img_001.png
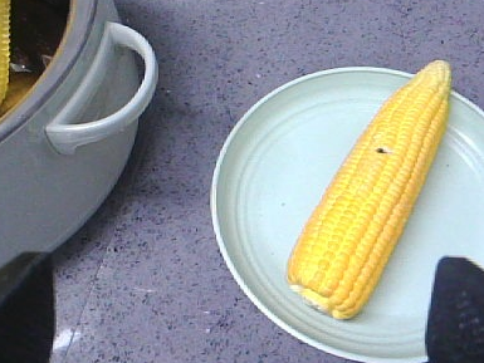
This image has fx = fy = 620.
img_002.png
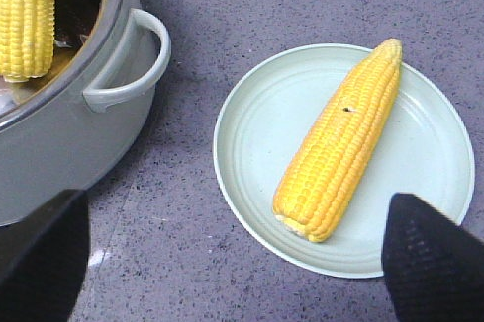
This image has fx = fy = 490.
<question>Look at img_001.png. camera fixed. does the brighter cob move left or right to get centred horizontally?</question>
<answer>Left</answer>
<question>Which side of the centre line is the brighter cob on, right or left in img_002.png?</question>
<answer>Right</answer>
